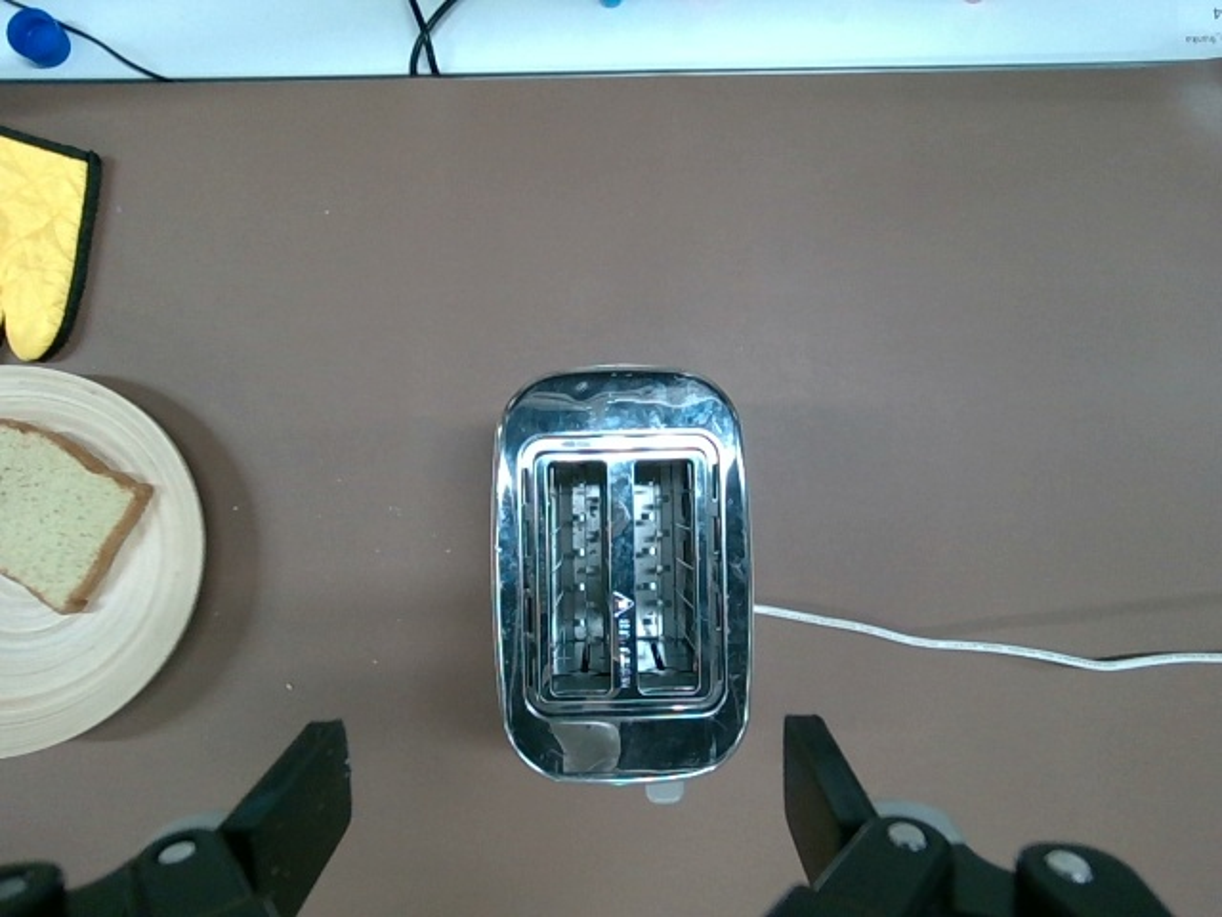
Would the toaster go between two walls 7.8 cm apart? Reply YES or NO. NO
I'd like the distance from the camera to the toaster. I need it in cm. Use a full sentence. The distance from the camera to the toaster comes out to 44.4 cm.
